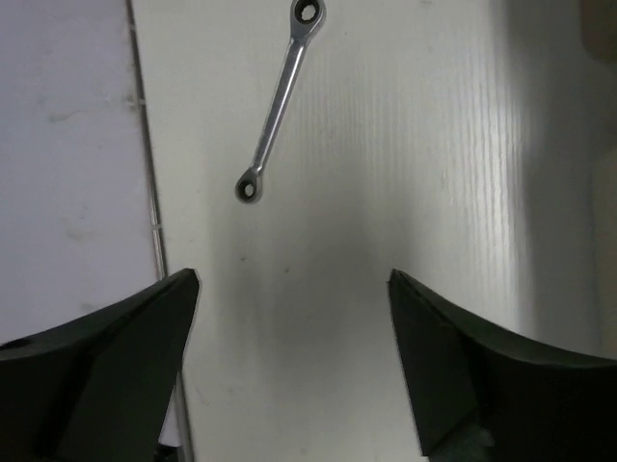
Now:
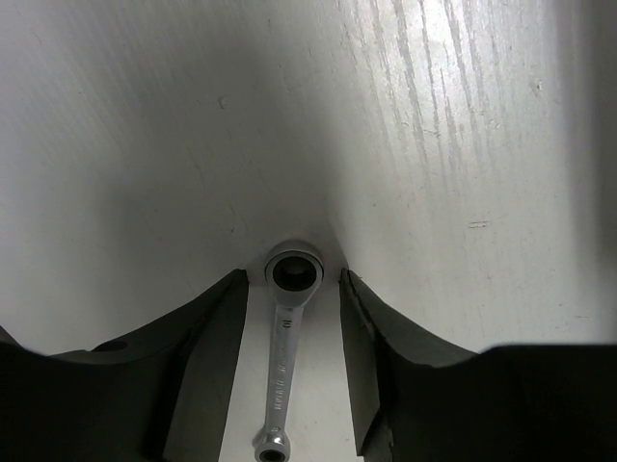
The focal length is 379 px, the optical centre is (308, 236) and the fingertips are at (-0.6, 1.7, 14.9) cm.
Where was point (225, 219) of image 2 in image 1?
out of view
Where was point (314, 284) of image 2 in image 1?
[317, 19]
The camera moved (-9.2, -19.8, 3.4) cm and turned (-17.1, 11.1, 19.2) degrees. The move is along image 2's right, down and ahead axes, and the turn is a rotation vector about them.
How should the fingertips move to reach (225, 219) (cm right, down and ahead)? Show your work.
Match in image 1: out of view, so can't triangulate
Depth ≈ 13.8 cm
Right of the camera = (x - centre x) · depth / focal length = (225 - 308) · 13.8 / 379 = -3.0 cm
Down from the camera = (y - centre y) · depth / focal length = (219 - 236) · 13.8 / 379 = -0.6 cm
From the fingertips = (right, down, depth) - fingertips = (-3.0, -0.6, 13.8) - (-0.6, 1.7, 14.9) = (-2.4, -2.3, -1.1) cm
Between the fingers? no
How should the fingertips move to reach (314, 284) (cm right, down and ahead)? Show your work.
Match in image 1: (317, 19)
Lens distortion: small
Corrected for the turn = (317, 19) rotated by (17.1, -11.1, -19.2) degrees = (118, -153)
Parallax in y = -153 - 284 = -437 px
Pixels from centre = -153 - 236 = -389 px
Depth = (focal length · move down - pixels from centre · move ahead) / parallax = (379 · (-19.8) - (-389) · 3.4) / (-437) = (-7504.2 - (-1322.6)) / (-437) = -6181.6 / (-437) = 14.1 cm
Right of the camera = (x - centre x) · depth / focal length = (314 - 308) · 14.1 / 379 = 0.2 cm
Down from the camera = (y - centre y) · depth / focal length = (284 - 236) · 14.1 / 379 = 1.8 cm
From the fingertips = (right, down, depth) - fingertips = (0.2, 1.8, 14.1) - (-0.6, 1.7, 14.9) = (0.8, 0.1, -0.8) cm
Between the fingers? yes
